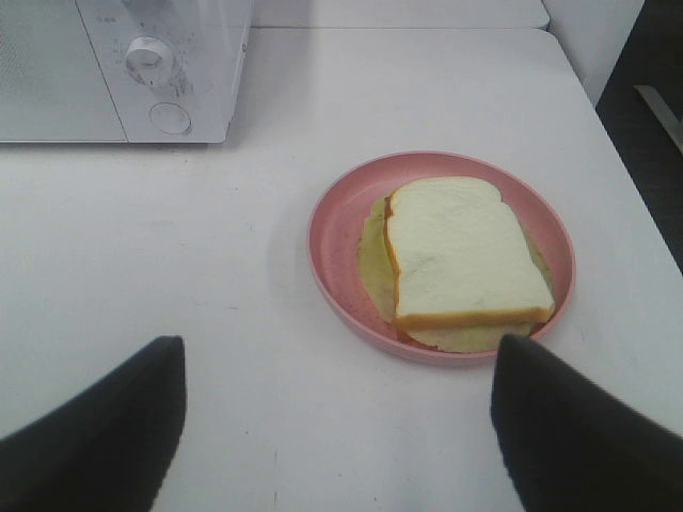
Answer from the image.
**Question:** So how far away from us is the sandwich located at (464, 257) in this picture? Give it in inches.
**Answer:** 15.0 in

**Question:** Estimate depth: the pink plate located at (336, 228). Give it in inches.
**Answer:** 17.7 in

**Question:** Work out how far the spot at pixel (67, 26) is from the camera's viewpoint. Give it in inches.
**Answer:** 16.7 in

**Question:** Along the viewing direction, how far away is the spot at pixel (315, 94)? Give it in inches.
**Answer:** 23.5 in

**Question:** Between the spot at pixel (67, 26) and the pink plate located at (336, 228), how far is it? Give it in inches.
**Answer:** 10.5 in

